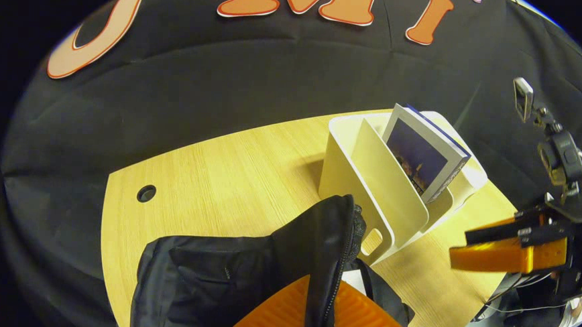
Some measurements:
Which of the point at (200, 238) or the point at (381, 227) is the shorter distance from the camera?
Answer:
The point at (381, 227)
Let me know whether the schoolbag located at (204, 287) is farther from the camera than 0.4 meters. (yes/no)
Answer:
No
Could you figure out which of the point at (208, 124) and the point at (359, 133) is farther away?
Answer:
The point at (208, 124)
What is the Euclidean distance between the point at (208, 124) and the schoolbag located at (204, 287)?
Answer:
0.44 meters
